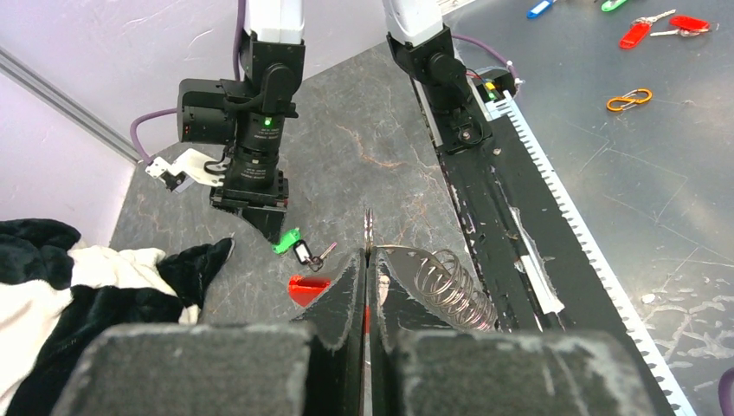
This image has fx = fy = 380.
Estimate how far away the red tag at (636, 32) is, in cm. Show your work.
Actual size ≈ 5.0 cm
Opposite edges: (624, 49), (645, 22)
Size in the image = √((645 - 624)² + (49 - 22)²) = 34 px
Depth = focal length · actual size / size in the image = 380 · 5.0 / 34 = 55.9 cm
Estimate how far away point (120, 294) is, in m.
0.482
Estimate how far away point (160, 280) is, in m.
0.531
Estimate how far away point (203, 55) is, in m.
0.796
